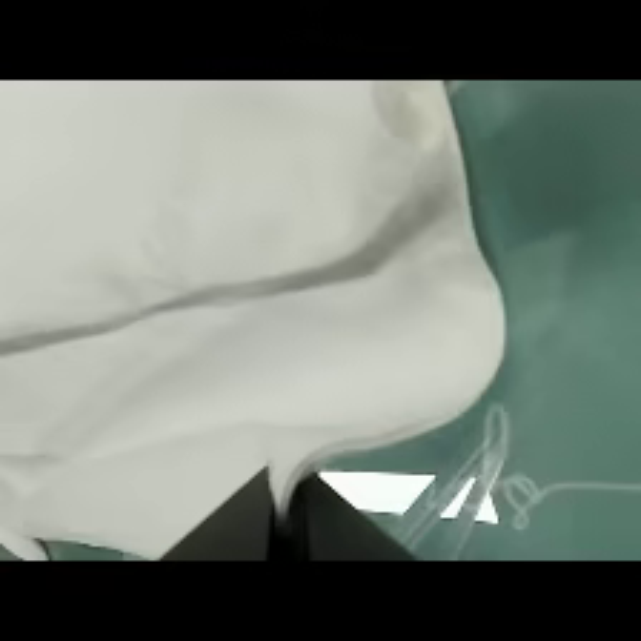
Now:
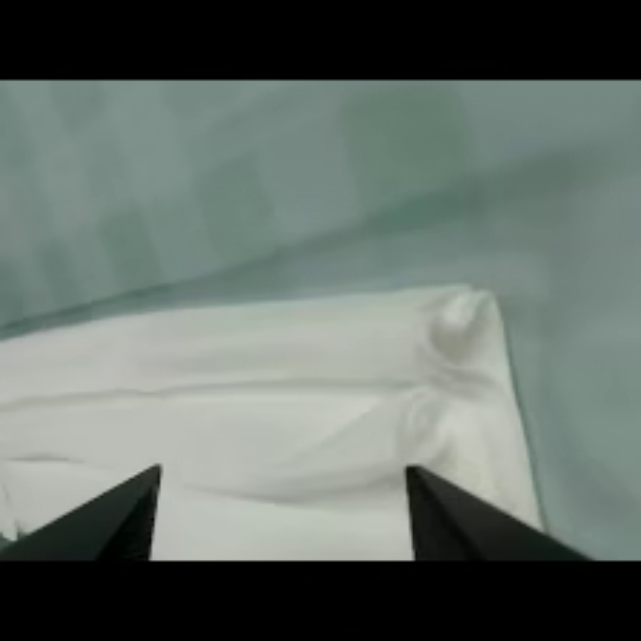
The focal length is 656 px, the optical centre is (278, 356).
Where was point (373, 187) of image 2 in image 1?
out of view
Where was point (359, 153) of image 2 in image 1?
out of view
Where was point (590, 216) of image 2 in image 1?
out of view
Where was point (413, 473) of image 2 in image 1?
on the gripper
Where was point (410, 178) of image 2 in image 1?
out of view
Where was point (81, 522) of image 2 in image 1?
on the gripper
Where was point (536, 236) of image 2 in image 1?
out of view
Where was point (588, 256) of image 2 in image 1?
out of view
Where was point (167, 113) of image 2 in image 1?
out of view
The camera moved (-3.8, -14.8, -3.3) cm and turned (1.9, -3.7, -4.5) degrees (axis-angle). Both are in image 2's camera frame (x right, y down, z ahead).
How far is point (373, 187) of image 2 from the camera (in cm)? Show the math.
Match in image 1: out of view, so can't triangulate
Estimated depth ≈ 19.7 cm
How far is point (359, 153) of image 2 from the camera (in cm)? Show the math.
Match in image 1: out of view, so can't triangulate
Estimated depth ≈ 19.5 cm
